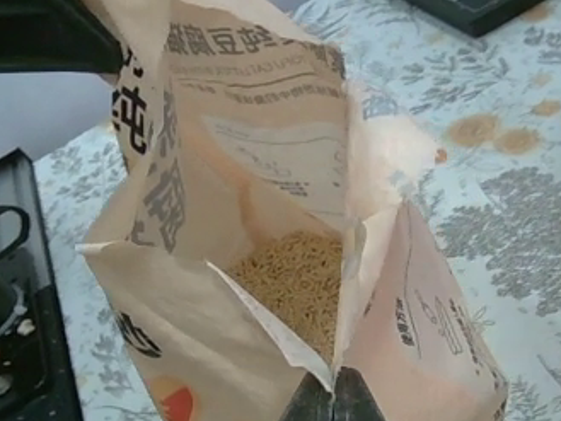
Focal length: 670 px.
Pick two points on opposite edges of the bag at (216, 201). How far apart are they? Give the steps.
Real span: about 9.3 cm
Opposite edges: (86, 240), (430, 139)
Span in the image = sqrt((430 - 86)^2 + (240 - 139)^2) = 359 px
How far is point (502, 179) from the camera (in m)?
0.446
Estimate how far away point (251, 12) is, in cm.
19.2
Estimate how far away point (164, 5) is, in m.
0.189
